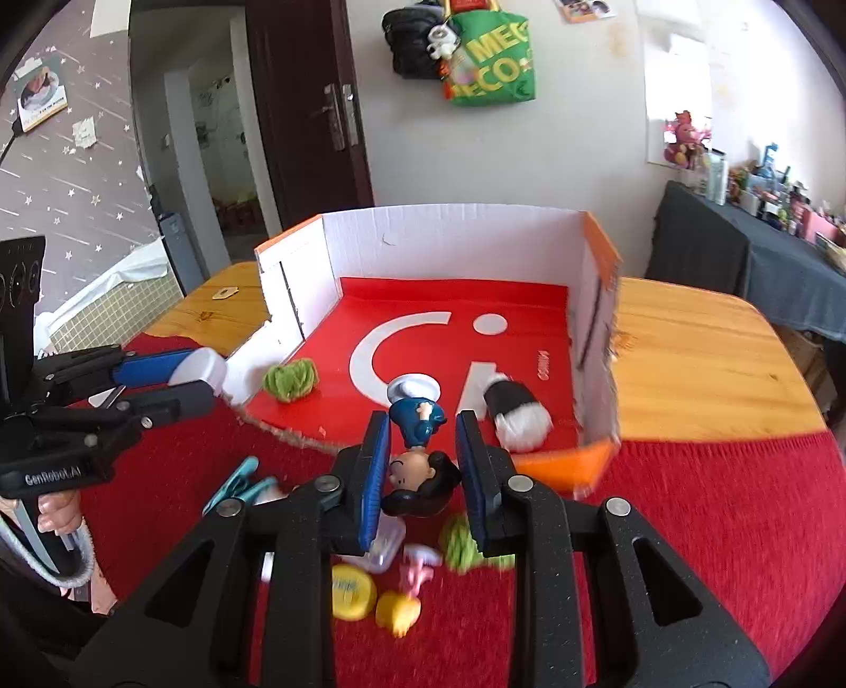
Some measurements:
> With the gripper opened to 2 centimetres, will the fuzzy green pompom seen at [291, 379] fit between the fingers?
no
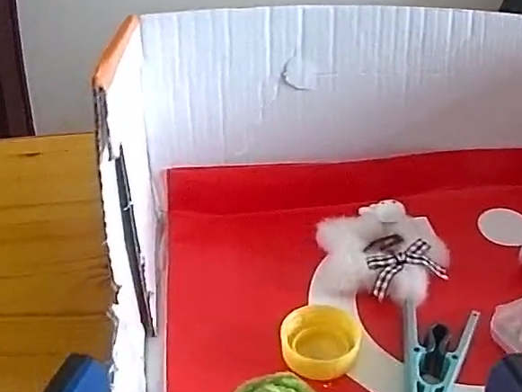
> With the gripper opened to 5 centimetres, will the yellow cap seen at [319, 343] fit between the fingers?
yes
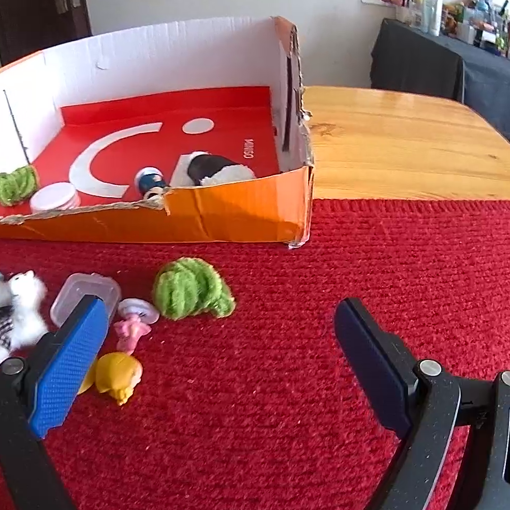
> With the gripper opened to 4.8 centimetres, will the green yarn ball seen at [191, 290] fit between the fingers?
yes
